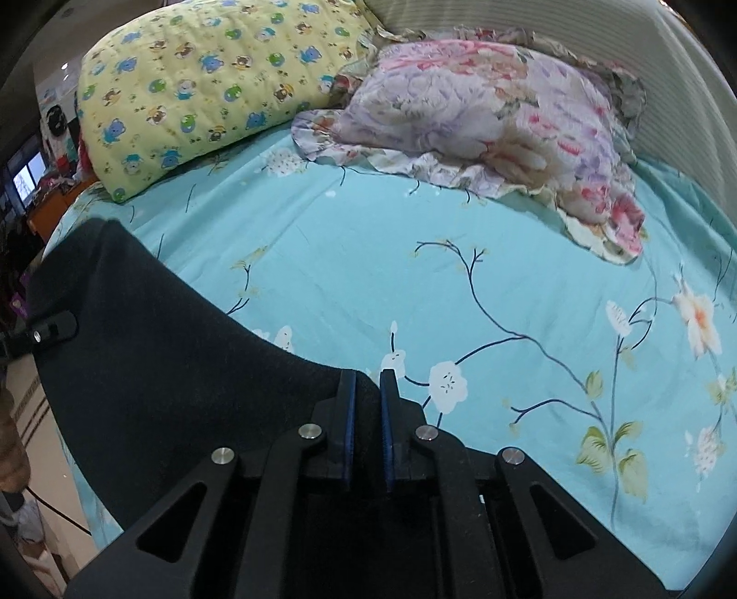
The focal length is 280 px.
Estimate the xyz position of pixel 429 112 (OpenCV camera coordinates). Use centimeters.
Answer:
(7.4, -22.4, 27.0)

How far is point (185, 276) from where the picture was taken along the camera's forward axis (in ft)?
0.772

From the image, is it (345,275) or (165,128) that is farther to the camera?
(165,128)

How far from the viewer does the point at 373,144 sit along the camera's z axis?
1.059 ft

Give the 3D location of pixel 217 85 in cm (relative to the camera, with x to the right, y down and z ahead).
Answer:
(-20.9, -31.0, 26.9)

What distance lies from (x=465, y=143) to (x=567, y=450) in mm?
303

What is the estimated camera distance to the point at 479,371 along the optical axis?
163 millimetres

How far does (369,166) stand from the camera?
0.311 metres

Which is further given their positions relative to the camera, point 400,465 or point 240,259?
point 240,259

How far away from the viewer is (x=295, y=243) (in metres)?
0.245

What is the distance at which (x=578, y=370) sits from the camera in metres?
0.151

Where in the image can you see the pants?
(152, 369)

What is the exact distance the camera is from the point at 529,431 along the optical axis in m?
0.135

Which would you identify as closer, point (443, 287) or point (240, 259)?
point (443, 287)

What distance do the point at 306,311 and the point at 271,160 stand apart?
0.235m

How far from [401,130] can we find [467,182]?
10.9 cm

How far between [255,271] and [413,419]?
190 millimetres

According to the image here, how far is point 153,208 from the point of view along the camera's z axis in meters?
0.294
